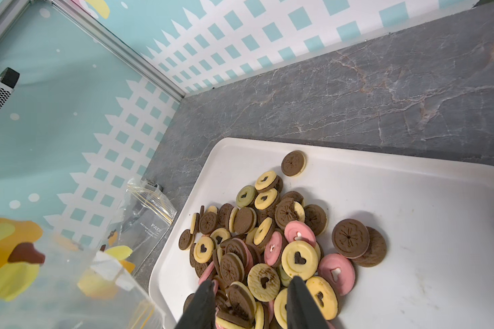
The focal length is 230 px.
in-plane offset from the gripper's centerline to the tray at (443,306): Right: 12.6 cm / down: 5.2 cm.
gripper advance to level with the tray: 3.2 cm.
